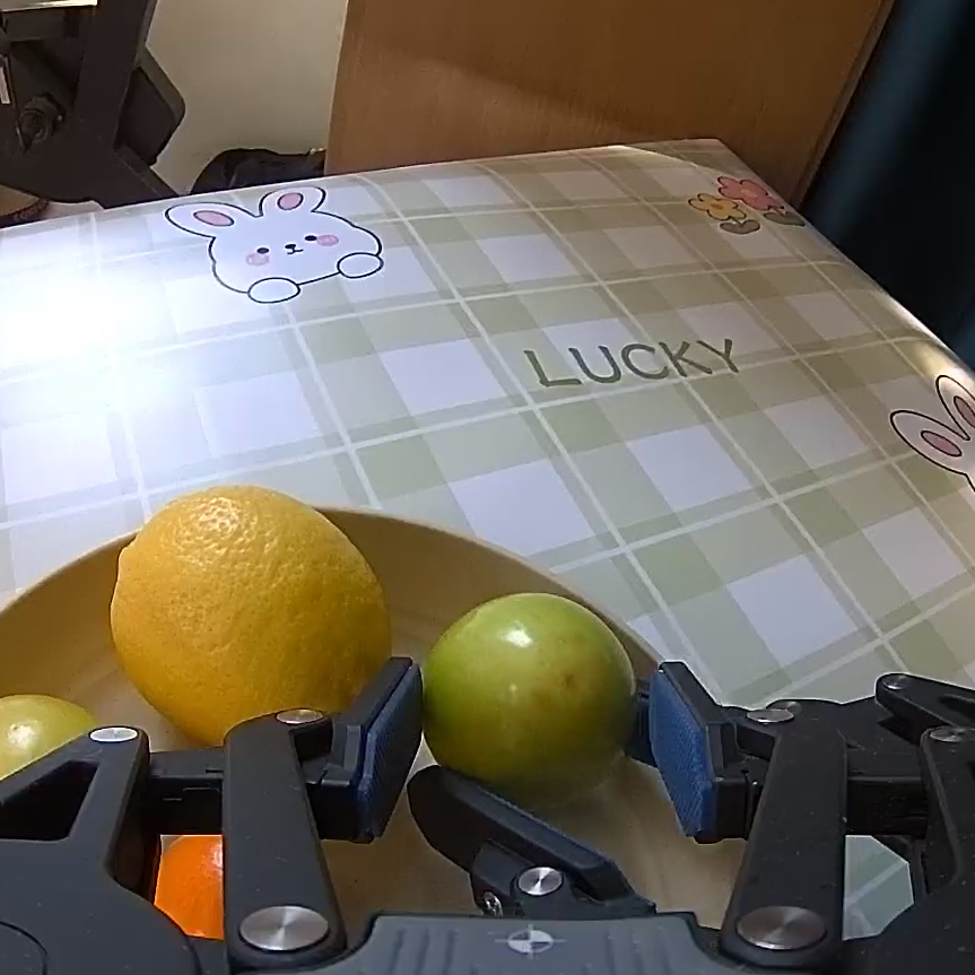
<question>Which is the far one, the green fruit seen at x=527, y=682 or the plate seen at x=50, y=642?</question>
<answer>plate</answer>
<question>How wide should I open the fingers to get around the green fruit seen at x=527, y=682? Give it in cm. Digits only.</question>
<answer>3.8</answer>
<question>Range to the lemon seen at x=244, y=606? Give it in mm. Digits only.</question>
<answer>150</answer>
